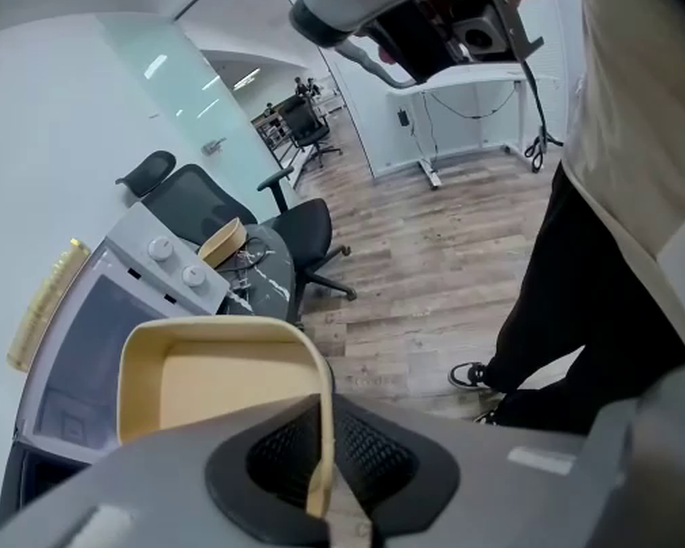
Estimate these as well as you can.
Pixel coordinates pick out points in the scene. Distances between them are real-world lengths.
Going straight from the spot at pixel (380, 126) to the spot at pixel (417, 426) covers 2.2 metres.
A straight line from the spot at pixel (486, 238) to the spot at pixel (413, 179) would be 1.0 metres long.
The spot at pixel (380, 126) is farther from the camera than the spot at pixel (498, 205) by 0.5 metres.
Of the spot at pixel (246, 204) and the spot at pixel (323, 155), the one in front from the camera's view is the spot at pixel (246, 204).
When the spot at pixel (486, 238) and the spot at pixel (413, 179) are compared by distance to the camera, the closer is the spot at pixel (486, 238).
